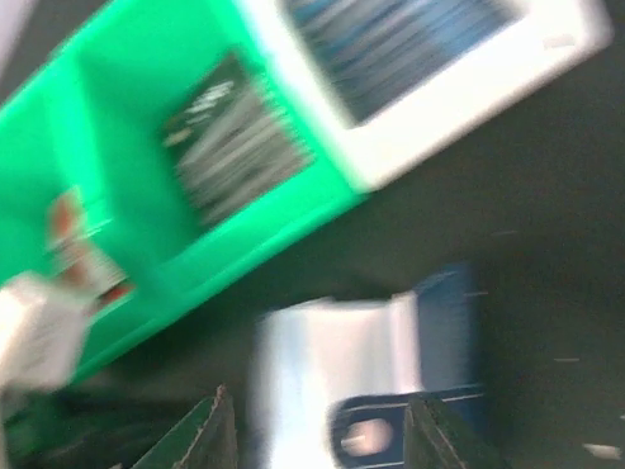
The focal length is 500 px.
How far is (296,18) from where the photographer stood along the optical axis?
31.4 centimetres

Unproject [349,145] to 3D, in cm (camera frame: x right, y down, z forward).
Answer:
(1.7, -4.1, 23.0)

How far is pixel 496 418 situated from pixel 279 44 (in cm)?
19.0

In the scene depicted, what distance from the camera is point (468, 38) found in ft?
0.842

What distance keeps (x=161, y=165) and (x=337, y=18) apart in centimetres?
14.2

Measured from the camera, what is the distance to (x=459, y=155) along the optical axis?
0.844 feet

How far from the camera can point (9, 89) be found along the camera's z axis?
0.493 metres

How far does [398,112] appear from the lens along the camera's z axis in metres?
0.227

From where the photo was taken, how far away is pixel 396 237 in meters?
0.260

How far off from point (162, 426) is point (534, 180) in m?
0.219

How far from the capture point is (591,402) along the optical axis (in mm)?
201

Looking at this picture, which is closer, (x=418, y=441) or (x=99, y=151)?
(x=418, y=441)

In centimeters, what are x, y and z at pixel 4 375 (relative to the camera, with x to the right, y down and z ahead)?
(-11.8, 5.4, 18.5)

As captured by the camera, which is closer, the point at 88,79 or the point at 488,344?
the point at 488,344

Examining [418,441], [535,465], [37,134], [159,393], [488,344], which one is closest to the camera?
[418,441]

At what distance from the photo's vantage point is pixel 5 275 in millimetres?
323

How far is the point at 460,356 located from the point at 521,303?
3.7 centimetres

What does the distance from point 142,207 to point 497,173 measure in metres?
0.189

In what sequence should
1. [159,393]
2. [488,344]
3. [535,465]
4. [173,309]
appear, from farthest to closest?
[159,393] → [173,309] → [488,344] → [535,465]

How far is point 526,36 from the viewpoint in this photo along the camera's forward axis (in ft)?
0.698

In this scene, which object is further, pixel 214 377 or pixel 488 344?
pixel 214 377

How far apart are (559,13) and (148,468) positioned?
0.740 ft

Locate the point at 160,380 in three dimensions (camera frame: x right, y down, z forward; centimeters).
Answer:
(-9.4, 9.1, 30.2)
